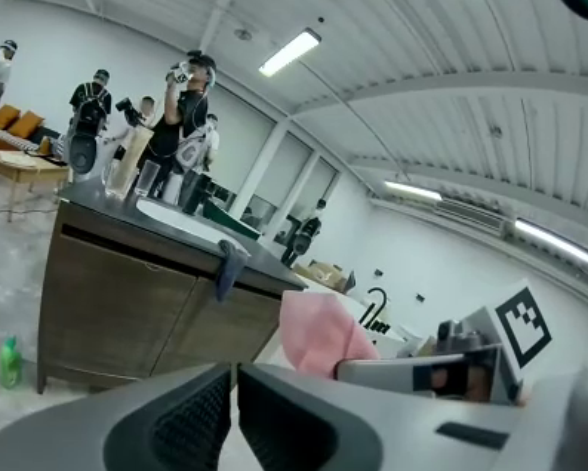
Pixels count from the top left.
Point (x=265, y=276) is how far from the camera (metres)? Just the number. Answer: 0.69
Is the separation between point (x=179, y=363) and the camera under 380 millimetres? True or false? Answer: false
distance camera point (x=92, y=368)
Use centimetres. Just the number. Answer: 44
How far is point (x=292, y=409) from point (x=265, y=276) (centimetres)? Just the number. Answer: 63
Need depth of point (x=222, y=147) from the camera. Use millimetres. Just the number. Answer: 3889
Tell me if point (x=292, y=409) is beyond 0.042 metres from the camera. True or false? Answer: true
